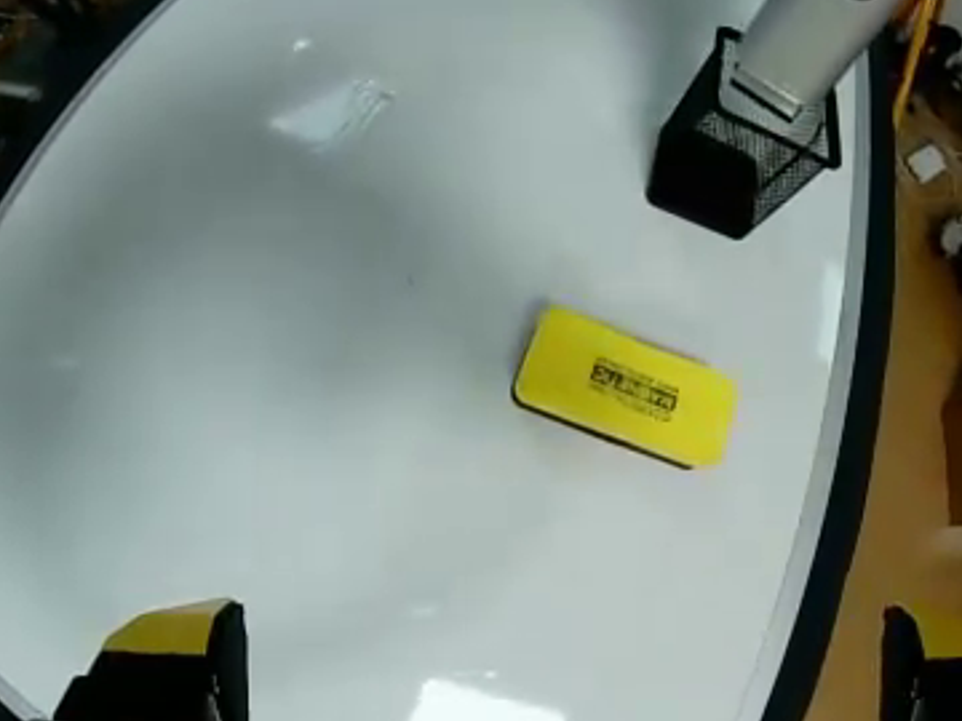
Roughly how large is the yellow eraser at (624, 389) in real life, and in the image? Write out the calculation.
Real span ≈ 10.9 cm
Edge pixels: (526, 350), (727, 431)
Apparent span = √((727 - 526)² + (431 - 350)²) = 217 px
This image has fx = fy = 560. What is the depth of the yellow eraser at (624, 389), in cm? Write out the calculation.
Distance = focal length × real span / apparent span = 560 × 10.9 / 217 = 28.1 cm
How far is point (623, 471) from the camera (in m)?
0.288
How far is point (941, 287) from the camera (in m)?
1.494
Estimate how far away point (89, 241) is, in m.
0.244
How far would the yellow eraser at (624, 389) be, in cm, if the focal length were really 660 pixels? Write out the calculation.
Distance = focal length × real span / apparent span = 660 × 10.9 / 217 = 33.2 cm
